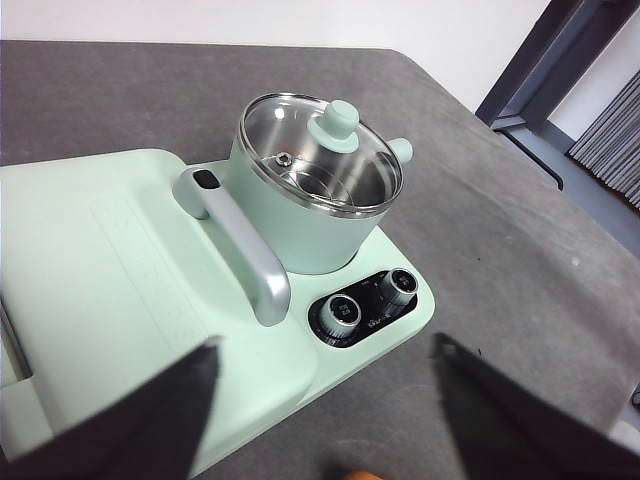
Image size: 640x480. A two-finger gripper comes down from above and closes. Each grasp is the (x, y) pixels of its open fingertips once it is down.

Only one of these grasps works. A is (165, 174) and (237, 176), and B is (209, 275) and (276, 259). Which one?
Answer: B

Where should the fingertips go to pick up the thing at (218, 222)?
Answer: [[164, 228], [278, 247]]

